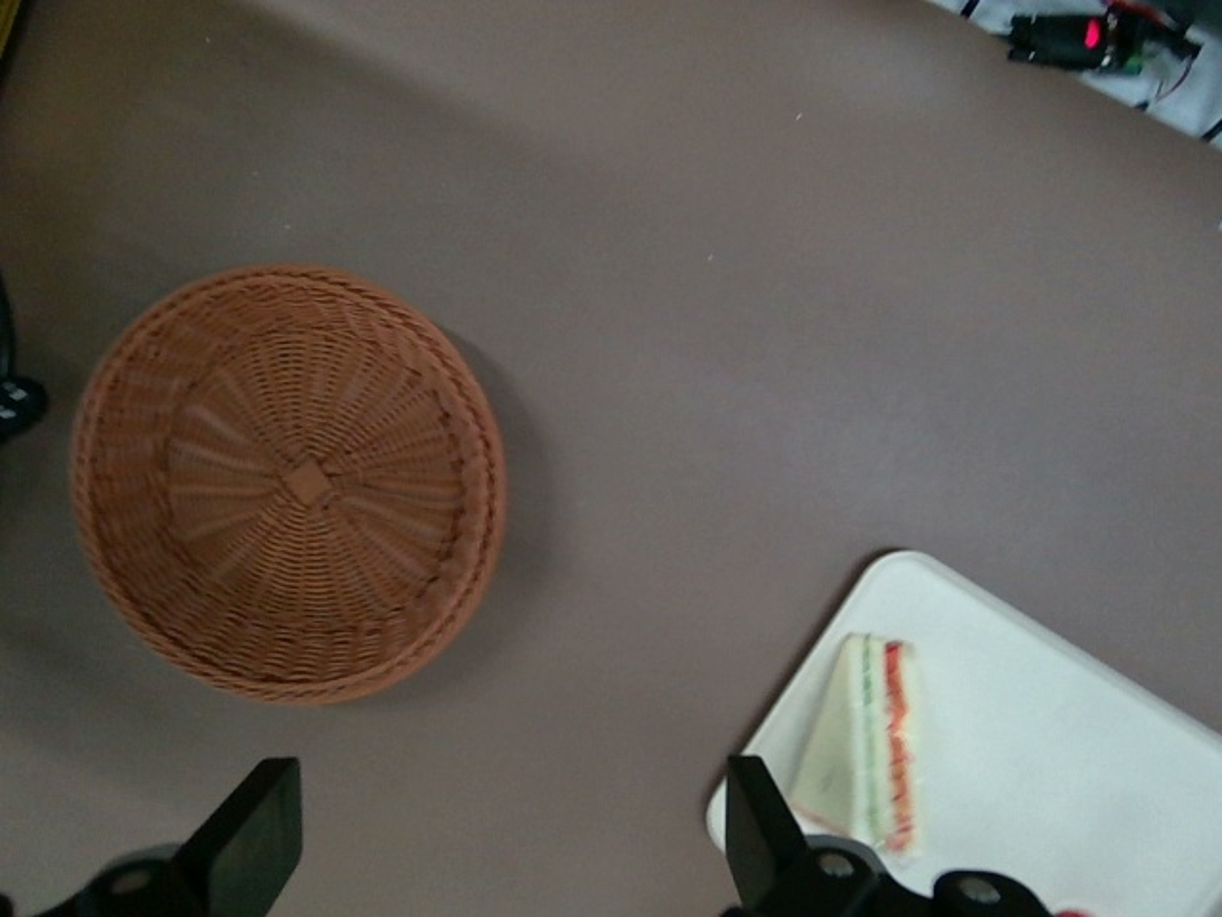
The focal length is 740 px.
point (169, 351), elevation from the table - 3.8 cm.
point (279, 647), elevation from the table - 2.9 cm.
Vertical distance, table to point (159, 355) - 3.9 cm.
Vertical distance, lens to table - 52.9 cm.
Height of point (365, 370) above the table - 1.6 cm.
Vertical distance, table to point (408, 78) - 0.0 cm.
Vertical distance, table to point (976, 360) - 0.0 cm.
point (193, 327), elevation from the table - 4.0 cm.
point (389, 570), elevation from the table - 1.5 cm.
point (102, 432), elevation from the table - 4.9 cm.
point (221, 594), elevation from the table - 1.6 cm.
